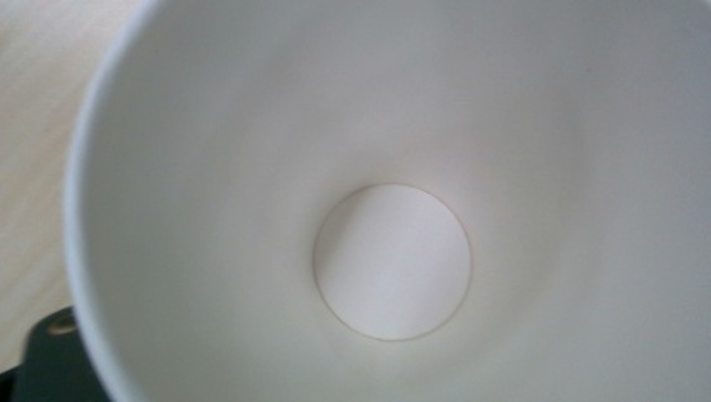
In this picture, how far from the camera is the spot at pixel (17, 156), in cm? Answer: 17cm
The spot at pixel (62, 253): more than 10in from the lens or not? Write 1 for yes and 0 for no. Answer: 0
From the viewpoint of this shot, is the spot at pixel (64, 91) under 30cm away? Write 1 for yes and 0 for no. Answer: 1
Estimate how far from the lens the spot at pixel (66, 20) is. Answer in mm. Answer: 198mm
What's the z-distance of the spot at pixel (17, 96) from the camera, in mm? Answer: 184mm
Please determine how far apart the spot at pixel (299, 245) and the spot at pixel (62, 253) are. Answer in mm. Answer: 116mm
